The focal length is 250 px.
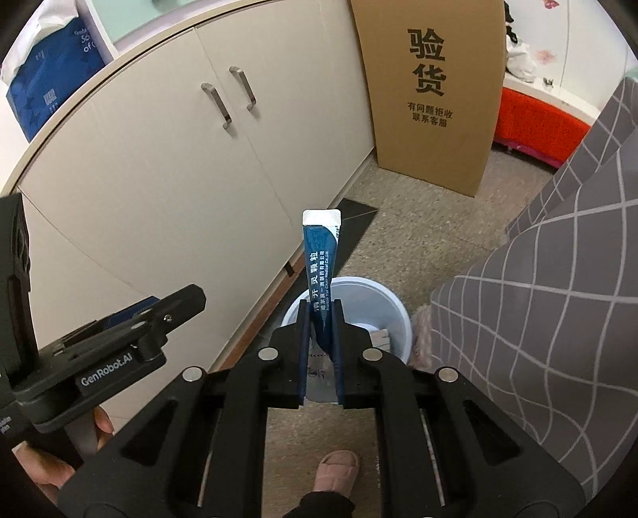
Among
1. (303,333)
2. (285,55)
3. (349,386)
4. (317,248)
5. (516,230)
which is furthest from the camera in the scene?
(285,55)

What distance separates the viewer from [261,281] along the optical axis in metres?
0.693

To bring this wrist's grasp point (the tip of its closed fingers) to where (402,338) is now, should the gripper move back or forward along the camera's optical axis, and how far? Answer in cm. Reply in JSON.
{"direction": "forward", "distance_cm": 29.8}

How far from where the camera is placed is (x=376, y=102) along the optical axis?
2.420 ft

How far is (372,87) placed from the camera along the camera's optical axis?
2.274 feet

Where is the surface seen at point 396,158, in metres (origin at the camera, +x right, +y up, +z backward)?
(0.303, 0.348, -0.903)

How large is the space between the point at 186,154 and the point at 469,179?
886 mm

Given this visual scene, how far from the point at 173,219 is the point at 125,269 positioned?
132 millimetres

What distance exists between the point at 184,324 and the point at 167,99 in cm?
48.1

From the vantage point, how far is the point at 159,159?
0.329 metres

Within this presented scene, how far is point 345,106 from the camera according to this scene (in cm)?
68.6

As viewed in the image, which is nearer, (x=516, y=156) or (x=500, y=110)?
(x=500, y=110)

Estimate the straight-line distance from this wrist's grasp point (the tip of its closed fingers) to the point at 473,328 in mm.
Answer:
143

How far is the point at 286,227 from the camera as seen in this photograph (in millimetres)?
697

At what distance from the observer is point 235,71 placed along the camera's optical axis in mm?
358

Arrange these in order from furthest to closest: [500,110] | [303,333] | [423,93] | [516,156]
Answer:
[516,156]
[500,110]
[423,93]
[303,333]

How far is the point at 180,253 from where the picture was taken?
0.437m

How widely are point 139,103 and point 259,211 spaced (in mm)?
380

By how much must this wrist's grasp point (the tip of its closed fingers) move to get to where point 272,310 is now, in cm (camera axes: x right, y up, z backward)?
(-15.6, -16.9, -63.4)

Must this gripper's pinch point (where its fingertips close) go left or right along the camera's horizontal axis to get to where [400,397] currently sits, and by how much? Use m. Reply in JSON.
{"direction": "right", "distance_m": 0.022}

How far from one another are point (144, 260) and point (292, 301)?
495 millimetres

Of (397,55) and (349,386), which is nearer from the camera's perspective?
(349,386)

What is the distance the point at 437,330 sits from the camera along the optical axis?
273mm

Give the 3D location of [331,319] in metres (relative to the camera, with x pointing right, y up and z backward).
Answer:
(0.005, -0.032, -0.106)

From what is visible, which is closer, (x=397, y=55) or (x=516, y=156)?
(x=397, y=55)

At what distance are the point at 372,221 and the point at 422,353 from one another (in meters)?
0.582

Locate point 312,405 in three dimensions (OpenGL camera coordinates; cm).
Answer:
(-2.2, -43.8, -57.6)
